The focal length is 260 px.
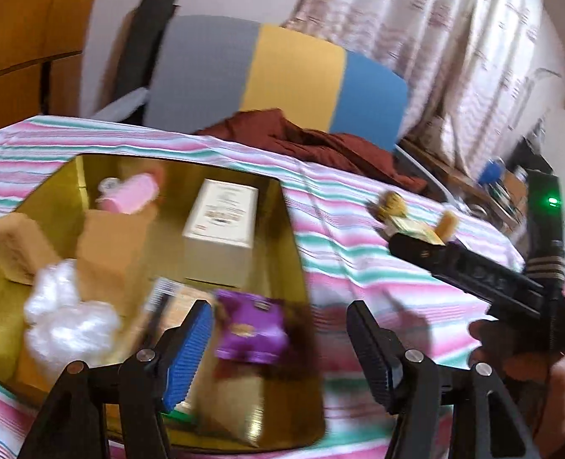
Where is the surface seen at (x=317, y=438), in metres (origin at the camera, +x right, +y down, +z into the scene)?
(0.019, 0.111, 0.103)

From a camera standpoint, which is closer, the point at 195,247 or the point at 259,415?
the point at 259,415

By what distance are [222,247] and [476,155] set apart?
75.77 inches

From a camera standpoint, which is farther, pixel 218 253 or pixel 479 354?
pixel 218 253

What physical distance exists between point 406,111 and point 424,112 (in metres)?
0.180

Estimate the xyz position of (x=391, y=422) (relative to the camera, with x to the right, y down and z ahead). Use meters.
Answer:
(0.088, 0.155, 0.150)

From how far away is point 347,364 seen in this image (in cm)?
18.7

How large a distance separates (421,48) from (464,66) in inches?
11.14

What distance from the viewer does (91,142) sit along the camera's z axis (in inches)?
14.20

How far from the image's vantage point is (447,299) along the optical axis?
0.299m

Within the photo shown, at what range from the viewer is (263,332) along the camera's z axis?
0.524 ft

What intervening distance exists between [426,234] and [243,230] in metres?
0.347

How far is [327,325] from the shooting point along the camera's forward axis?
0.216m

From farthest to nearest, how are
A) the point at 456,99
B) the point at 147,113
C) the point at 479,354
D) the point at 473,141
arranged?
the point at 473,141 > the point at 456,99 > the point at 147,113 > the point at 479,354

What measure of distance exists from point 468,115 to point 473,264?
165.3 centimetres

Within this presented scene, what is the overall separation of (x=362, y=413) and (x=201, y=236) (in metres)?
0.187

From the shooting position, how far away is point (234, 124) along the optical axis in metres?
0.591

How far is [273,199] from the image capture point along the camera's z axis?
302 millimetres

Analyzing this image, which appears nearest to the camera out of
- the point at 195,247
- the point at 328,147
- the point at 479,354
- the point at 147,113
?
the point at 479,354

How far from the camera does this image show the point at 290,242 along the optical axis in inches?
8.78

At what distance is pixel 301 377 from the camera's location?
14.5 centimetres

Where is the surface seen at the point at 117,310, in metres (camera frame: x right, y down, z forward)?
(-0.115, 0.055, 0.146)

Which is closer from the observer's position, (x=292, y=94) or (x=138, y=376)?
(x=138, y=376)
